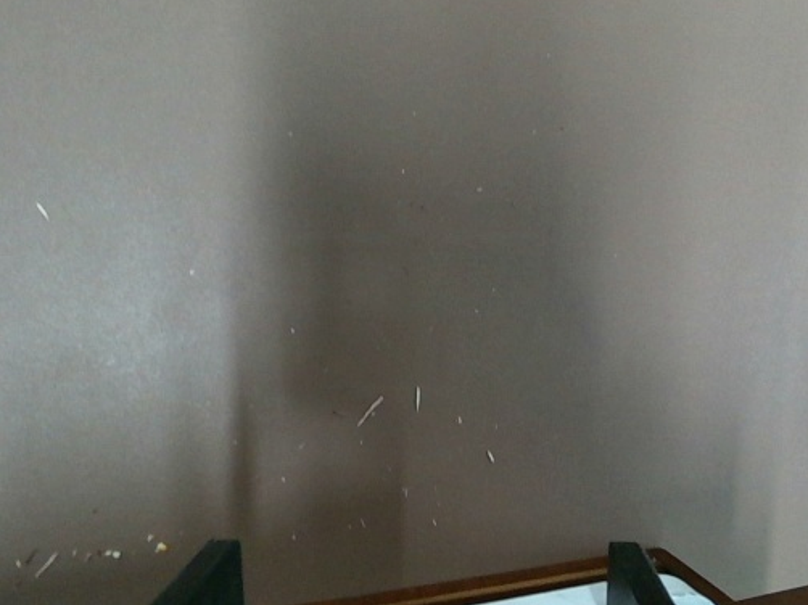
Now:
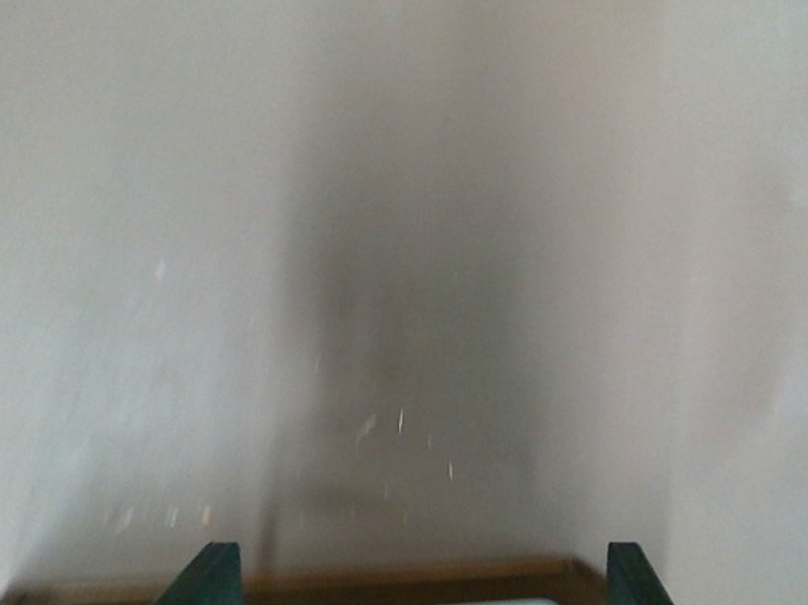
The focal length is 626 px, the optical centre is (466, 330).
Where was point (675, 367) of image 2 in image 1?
[780, 295]
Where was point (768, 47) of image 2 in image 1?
out of view
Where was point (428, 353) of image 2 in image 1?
[446, 301]
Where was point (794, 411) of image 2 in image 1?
out of view
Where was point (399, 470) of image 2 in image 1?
[418, 462]
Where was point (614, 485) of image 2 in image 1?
[701, 454]
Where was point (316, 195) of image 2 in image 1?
[263, 83]
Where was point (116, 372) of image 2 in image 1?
[1, 365]
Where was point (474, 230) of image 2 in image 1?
[499, 122]
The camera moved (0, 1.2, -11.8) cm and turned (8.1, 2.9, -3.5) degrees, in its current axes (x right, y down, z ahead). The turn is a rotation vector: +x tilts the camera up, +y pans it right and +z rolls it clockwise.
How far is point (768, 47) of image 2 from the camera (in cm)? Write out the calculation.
Same point in image 1: out of view, so can't triangulate
Depth by eye ≈ 50.8 cm
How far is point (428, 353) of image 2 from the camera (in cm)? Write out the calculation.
Same point in image 1: (446, 301)
Lens distortion: small
Corrected for the turn = (446, 301) rotated by (-8.1, -2.9, 3.5) degrees = (413, 388)
Parallax in y = 388 - 353 = 35 px
Pixels from centre = 388 - 330 = 58 px
Depth = (focal length * move down - pixels from centre * move ahead) / parallax = (626 * 1.2 - 58 * (-11.8)) / 35 = (751.2 - (-684.4)) / 35 = 1435.6 / 35 = 41.0 cm
